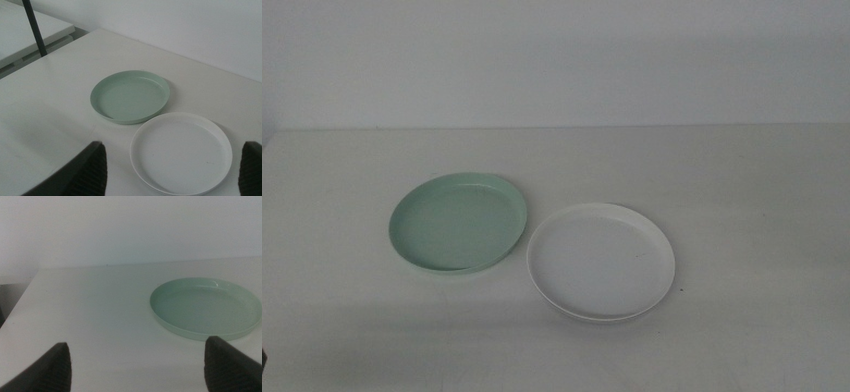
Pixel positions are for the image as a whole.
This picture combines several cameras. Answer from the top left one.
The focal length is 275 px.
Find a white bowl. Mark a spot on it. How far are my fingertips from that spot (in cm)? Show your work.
Where the fingertips would meet: pixel (173, 161), depth ~ 11.9 cm
White bowl: pixel (182, 153), depth ~ 51.7 cm
Forward = object depth - fingertip depth = 51.7 - 11.9 = 39.8 cm
Right of the fingertips ~ 4.2 cm
Down from the fingertips ~ 9.2 cm
Straight-line distance = sqrt(forward**2 + right**2 + down**2) = sqrt(39.8**2 + 4.2**2 + 9.2**2) = 41.1 cm
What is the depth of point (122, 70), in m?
0.749
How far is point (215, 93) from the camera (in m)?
0.643
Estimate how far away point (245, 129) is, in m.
0.553
